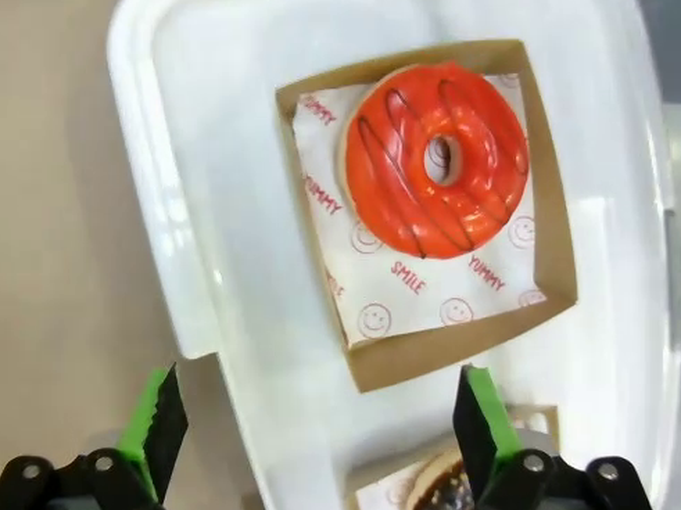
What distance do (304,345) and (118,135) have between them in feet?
0.457

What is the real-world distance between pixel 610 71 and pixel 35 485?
0.348 m

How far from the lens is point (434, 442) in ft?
0.897

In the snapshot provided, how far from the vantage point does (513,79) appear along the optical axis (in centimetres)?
23.8

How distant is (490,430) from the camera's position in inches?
4.25

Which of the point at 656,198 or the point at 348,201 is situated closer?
the point at 348,201

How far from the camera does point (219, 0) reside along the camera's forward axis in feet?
0.684

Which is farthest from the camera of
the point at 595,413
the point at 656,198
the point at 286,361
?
the point at 595,413

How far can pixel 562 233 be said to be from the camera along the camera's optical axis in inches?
9.76

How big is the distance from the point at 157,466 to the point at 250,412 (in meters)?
0.137

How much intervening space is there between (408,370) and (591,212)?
15.4cm

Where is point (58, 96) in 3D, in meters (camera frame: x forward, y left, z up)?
(0.210, 0.137, 0.078)

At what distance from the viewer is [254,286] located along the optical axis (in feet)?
0.785

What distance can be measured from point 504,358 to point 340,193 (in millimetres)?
138

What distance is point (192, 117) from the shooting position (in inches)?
8.66

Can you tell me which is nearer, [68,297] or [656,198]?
[68,297]

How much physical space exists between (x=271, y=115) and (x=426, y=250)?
9.6 cm

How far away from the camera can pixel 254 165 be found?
0.760 feet

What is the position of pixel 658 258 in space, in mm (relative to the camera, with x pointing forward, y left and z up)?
(288, -212, -4)

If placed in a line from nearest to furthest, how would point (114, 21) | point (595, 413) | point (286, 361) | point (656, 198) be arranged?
point (114, 21) < point (286, 361) < point (656, 198) < point (595, 413)

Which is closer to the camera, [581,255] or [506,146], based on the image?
[506,146]

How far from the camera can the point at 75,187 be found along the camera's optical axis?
0.715 feet

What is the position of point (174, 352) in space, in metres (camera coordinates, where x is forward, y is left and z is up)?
(0.241, 0.084, -0.050)
